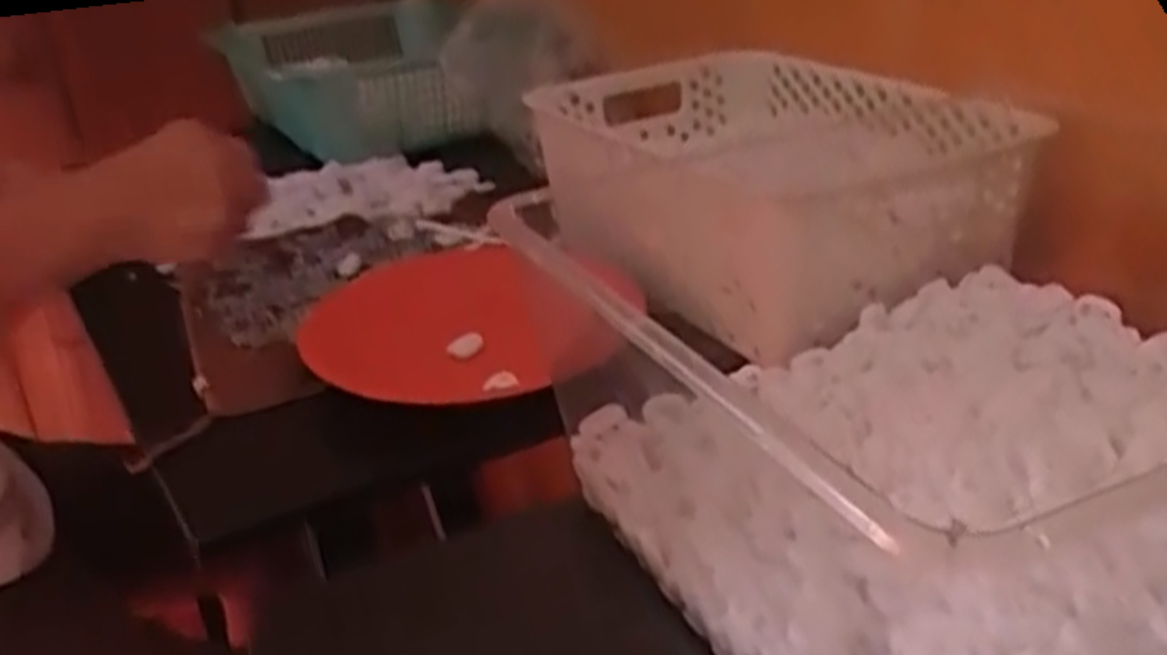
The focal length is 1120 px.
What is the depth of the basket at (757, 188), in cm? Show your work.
Edge pixels: (524, 101), (1022, 212)
Actual span ≈ 33.6 cm
Apparent span = √((1022 − 524)² + (212 − 101)²) = 510 px
Distance = focal length × actual span / apparent span = 1120 × 33.6 / 510 = 73.8 cm
